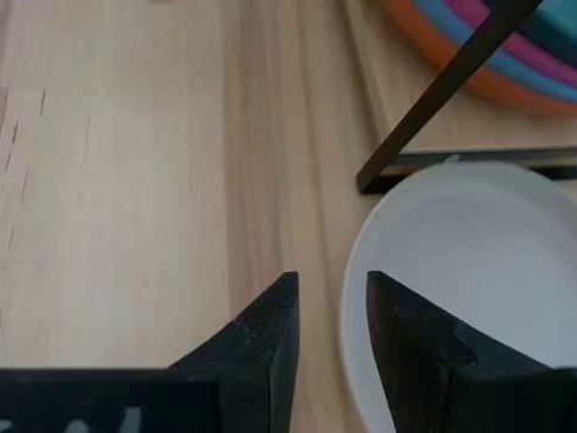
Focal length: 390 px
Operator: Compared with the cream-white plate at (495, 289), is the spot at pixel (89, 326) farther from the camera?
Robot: No
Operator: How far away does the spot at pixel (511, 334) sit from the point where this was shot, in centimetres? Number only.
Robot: 21.1
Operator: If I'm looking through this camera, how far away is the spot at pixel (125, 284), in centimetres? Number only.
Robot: 18.2
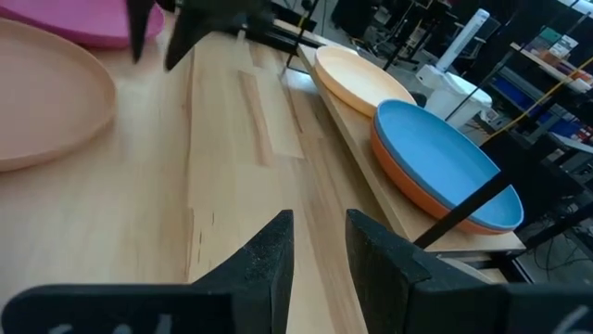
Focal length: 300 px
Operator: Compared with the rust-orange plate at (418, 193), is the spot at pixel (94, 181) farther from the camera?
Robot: No
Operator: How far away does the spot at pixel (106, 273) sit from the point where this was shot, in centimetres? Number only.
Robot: 18.8
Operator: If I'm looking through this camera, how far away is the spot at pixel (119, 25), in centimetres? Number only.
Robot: 39.3
